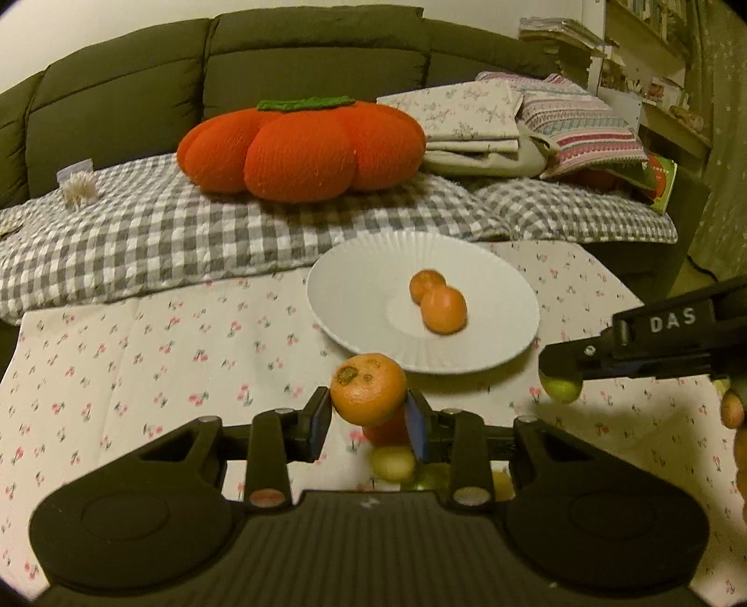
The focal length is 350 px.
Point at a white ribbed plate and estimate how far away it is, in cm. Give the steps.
Pixel: (362, 304)
Edges: (307, 279), (538, 325)
Apparent size = sqrt((538 - 307)**2 + (325 - 279)**2) = 236 px
True size ~ 20.9 cm
Depth = focal length * true size / apparent size = 350 * 20.9 / 236 = 31.0 cm
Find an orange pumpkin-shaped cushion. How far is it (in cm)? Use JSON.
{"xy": [278, 150], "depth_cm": 33.8}
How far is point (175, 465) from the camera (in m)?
0.06
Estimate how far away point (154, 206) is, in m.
0.37
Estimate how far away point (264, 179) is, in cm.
34.5
